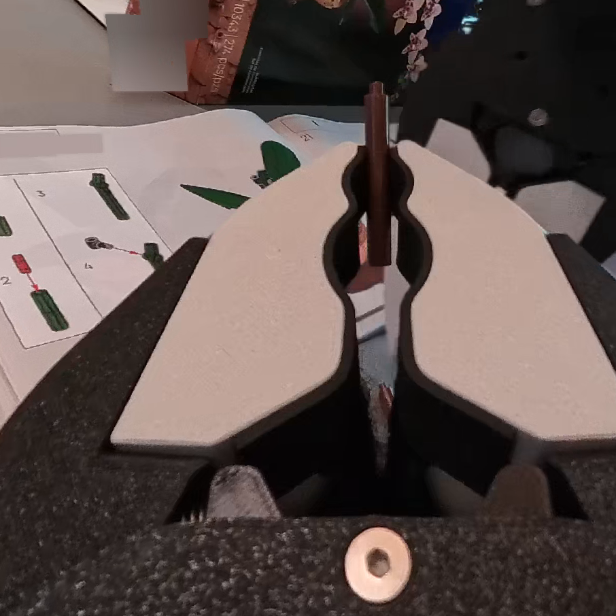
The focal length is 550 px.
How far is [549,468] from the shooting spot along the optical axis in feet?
0.21

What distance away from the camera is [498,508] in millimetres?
61

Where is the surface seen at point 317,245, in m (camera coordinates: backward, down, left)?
(-0.094, -0.012, -0.002)

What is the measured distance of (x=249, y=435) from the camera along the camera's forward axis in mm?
71

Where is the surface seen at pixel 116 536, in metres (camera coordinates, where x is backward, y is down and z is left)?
(-0.065, 0.021, 0.018)

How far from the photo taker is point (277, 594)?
5.6 centimetres

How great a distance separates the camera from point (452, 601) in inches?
2.09

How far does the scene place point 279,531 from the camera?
5.9 centimetres

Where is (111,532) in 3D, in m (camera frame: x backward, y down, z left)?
(-0.066, 0.021, 0.019)

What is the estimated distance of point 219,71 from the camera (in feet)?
1.11

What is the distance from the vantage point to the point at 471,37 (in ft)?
0.57

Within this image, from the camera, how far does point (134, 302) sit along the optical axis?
0.09 m
